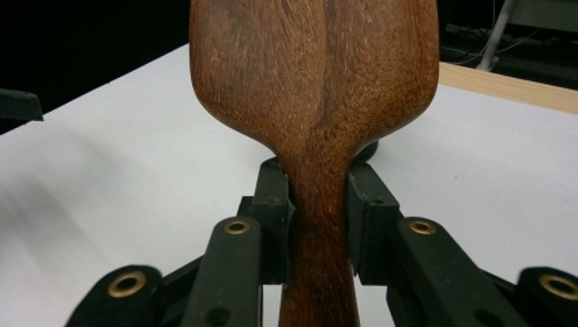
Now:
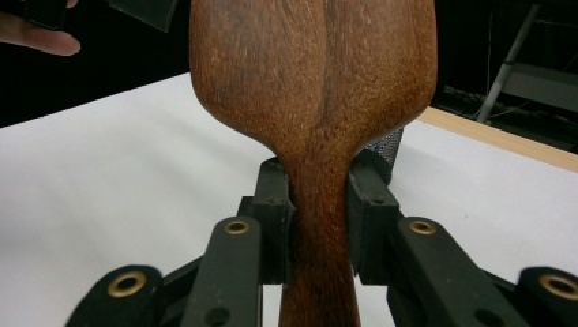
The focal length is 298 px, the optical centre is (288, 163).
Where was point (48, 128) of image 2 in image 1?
[30, 135]
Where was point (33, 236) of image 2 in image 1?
[27, 248]
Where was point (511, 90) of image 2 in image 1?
[520, 19]
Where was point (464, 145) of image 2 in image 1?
[455, 98]
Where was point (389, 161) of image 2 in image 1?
hidden
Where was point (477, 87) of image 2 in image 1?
[482, 22]
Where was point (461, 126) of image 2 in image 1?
[455, 75]
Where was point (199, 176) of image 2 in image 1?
[182, 167]
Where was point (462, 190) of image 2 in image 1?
[452, 148]
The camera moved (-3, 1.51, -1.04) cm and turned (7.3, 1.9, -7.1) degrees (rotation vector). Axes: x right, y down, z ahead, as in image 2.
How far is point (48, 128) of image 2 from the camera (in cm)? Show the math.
Match in image 1: (30, 135)
Lens distortion: small
Without the rotation = (30, 135) rotated by (-7.3, -1.9, 7.1) degrees = (18, 140)
Disparity in x = 18 - 48 = -30 px
Pixels from centre = 18 - 288 = -270 px
Depth = (focal length * move right - pixels from centre * move ahead) / disparity = (298 * (-3) - (-270) * (-1.04)) / (-30) = (-894 - 280.8) / (-30) = -1174.8 / (-30) = 39.2 cm
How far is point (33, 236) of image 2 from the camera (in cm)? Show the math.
Match in image 1: (27, 248)
Lens distortion: small
Without the rotation = (27, 248) rotated by (-7.3, -1.9, 7.1) degrees = (-14, 257)
Disparity in x = -14 - 33 = -47 px
Pixels from centre = -14 - 288 = -302 px
Depth = (focal length * move right - pixels from centre * move ahead) / disparity = (298 * (-3) - (-302) * (-1.04)) / (-47) = (-894 - 314.08) / (-47) = -1208.08 / (-47) = 25.7 cm
